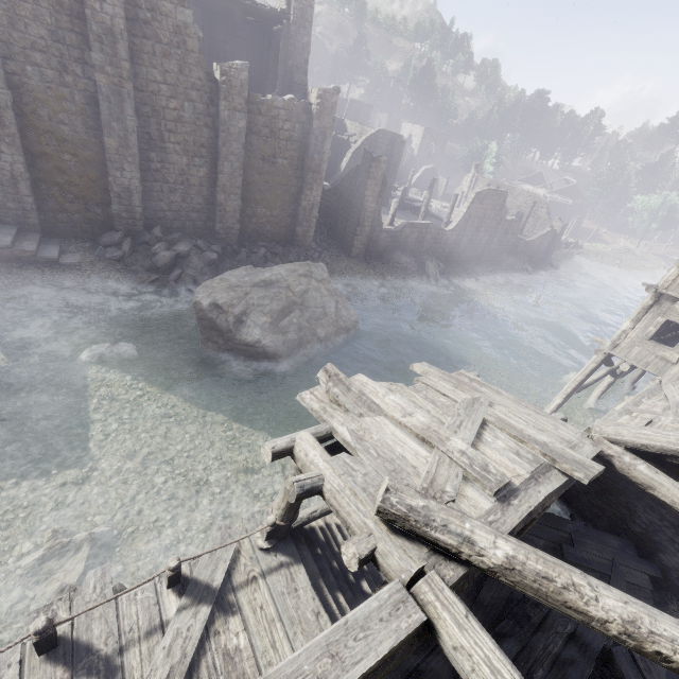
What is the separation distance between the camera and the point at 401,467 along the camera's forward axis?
470 centimetres

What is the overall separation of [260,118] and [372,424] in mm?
18734

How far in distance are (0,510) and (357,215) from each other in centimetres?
2306

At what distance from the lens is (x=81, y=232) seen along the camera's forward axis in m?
17.2

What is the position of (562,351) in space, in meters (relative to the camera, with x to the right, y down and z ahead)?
(16.02, 0.88, 24.36)

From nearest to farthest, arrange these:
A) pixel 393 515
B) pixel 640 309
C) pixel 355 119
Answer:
pixel 393 515 → pixel 640 309 → pixel 355 119

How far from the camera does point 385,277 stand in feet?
85.7

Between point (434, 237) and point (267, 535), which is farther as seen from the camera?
point (434, 237)

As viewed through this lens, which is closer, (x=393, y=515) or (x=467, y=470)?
(x=393, y=515)

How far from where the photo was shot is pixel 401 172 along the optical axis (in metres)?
59.4

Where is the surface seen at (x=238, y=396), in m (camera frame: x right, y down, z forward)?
(-3.87, 2.17, 12.96)

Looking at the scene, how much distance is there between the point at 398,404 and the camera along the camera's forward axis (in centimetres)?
600

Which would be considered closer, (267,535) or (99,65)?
(267,535)

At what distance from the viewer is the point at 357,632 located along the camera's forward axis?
2.89 meters

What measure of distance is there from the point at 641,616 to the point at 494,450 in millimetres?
2331

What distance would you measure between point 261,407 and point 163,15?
16875 mm

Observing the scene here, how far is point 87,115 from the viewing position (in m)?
14.9

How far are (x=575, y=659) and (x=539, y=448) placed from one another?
12.6ft

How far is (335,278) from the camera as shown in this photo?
2352 cm

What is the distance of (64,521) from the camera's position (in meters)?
8.09

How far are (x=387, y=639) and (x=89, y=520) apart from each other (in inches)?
338

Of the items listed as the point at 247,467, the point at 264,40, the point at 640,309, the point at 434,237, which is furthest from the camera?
the point at 434,237

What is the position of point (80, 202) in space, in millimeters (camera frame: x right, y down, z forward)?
(-12595, -6671, 16484)
